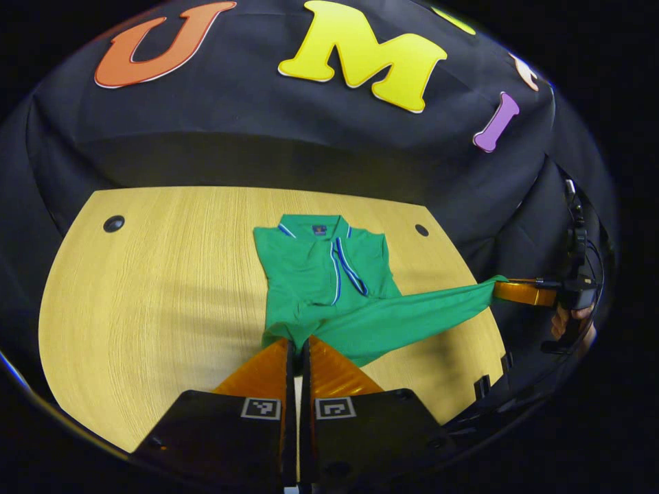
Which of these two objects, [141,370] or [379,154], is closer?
[141,370]

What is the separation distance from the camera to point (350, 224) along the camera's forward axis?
0.594 metres

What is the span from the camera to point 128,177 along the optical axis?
0.339 metres

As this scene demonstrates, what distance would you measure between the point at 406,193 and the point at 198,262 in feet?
2.113

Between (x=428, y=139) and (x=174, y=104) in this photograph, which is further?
(x=428, y=139)

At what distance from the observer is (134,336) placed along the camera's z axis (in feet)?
0.714

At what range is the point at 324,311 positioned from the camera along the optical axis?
382 millimetres

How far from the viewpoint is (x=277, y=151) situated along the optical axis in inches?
17.33

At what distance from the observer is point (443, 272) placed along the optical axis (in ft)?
1.909

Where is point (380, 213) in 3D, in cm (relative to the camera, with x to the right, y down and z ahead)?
(16.6, -12.1, 68.4)

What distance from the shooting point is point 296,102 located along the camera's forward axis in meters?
0.347

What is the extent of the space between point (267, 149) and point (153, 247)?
1.138 ft

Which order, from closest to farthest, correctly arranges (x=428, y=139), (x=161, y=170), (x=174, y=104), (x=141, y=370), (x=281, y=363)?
(x=281, y=363) → (x=141, y=370) → (x=174, y=104) → (x=161, y=170) → (x=428, y=139)

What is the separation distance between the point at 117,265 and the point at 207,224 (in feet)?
0.774

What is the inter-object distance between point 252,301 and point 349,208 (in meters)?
0.426

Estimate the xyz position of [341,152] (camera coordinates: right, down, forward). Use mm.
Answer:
(35, -258, 486)

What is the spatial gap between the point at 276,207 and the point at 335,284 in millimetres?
277

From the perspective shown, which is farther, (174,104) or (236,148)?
(236,148)

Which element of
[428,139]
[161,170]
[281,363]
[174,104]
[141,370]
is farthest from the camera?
[428,139]

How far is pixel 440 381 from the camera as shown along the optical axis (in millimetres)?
336

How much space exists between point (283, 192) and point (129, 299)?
49.8cm

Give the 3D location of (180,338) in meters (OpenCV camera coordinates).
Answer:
(-0.230, 0.165, 0.257)

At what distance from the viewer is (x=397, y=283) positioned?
0.493 meters
